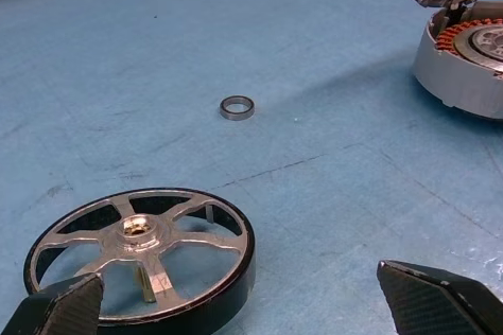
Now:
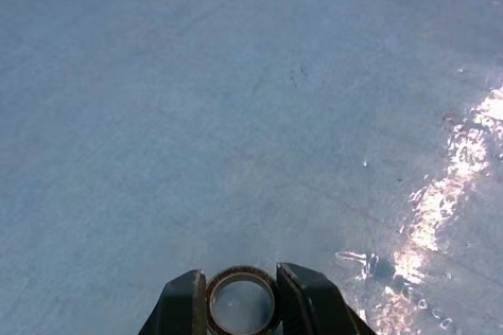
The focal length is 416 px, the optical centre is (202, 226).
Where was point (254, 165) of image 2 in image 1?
[269, 76]
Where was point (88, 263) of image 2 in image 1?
[173, 93]
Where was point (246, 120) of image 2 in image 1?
[275, 60]
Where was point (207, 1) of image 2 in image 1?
[282, 9]
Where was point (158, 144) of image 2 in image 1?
[226, 61]
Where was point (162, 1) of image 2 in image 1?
[257, 5]
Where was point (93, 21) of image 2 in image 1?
[215, 8]
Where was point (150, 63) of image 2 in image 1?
[237, 30]
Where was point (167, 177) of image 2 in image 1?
[224, 73]
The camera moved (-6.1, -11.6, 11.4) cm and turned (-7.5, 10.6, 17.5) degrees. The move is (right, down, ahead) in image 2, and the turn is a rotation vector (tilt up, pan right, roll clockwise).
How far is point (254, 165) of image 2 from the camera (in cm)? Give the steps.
Match in image 1: (269, 76)
Lens distortion: small
Corrected for the turn = (269, 76) rotated by (7.5, -10.6, -17.5) degrees = (135, 10)
Parallax in y = 10 − 165 = -155 px
Pixels from centre = 10 − 226 = -216 px
Depth = (focal length × move down − pixels from centre × move ahead) / parallax = (416 × (-11.6) − (-216) × 11.4) / (-155) = (-4825.6 − (-2462.4)) / (-155) = -2363.2 / (-155) = 15.2 cm
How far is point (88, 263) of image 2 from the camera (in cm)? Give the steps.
Match in image 1: (173, 93)
Lens distortion: small
Corrected for the turn = (173, 93) rotated by (7.5, -10.6, -17.5) degrees = (39, 53)
Parallax in y = 53 − 263 = -210 px
Pixels from centre = 53 − 226 = -173 px
Depth = (focal length × move down − pixels from centre × move ahead) / parallax = (416 × (-11.6) − (-173) × 11.4) / (-210) = (-4825.6 − (-1972.2)) / (-210) = -2853.4 / (-210) = 13.6 cm
